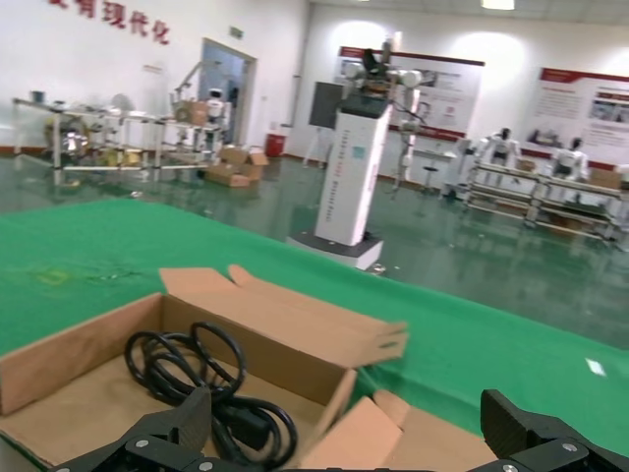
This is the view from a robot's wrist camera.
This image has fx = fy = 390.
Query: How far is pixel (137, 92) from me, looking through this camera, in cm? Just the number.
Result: 481.6
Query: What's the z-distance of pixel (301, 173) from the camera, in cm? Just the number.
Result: 639.6
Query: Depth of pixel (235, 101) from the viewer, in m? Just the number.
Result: 6.254
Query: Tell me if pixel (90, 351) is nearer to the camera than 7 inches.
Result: No.
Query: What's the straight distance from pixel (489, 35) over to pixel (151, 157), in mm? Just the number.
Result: 5237
